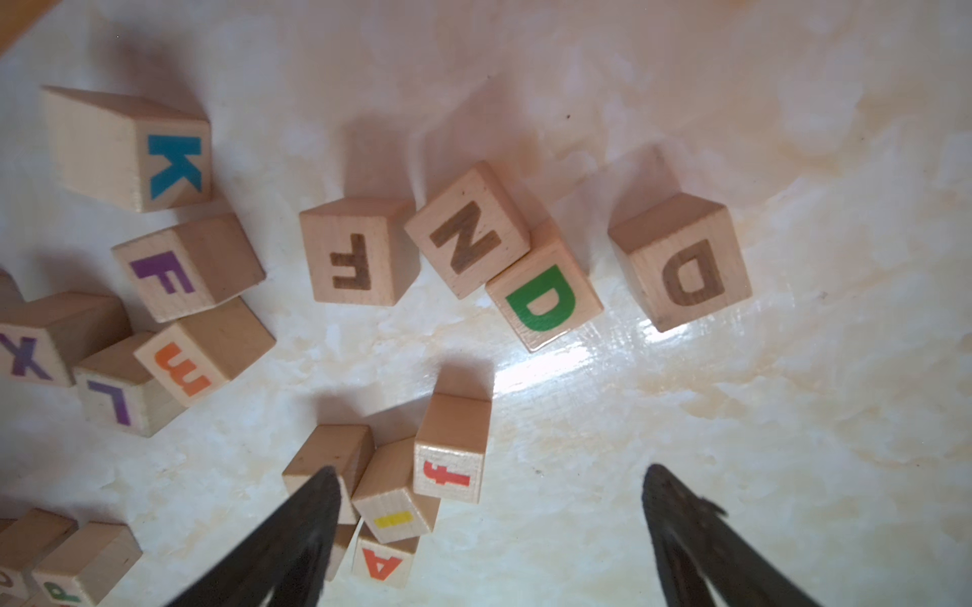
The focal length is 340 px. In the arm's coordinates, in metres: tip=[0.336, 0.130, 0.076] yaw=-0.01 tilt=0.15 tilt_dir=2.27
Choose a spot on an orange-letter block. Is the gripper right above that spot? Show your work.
Orange-letter block: pixel (197, 355)
Where the gripper would land: (502, 362)
Error right in the picture: about -0.119 m
Error up in the picture: about 0.012 m
Picture right, in the arm's axes = (cos(yaw), sin(yaw)) = (cos(-0.01), sin(-0.01)) = (1.000, -0.010)
Picture up, in the arm's axes = (-sin(yaw), cos(yaw)) = (0.010, 1.000)
Move = error right * picture right + error up * picture up = -0.119 * (1.000, -0.010) + 0.012 * (0.010, 1.000) = (-0.119, 0.013) m
Target = tip + move = (0.336, 0.130) + (-0.119, 0.013) = (0.217, 0.143) m
Length of the move = sqrt((-0.119)^2 + 0.013^2) = 0.120 m
Lined up (within 0.02 m)? 0.120 >= 0.02, so no
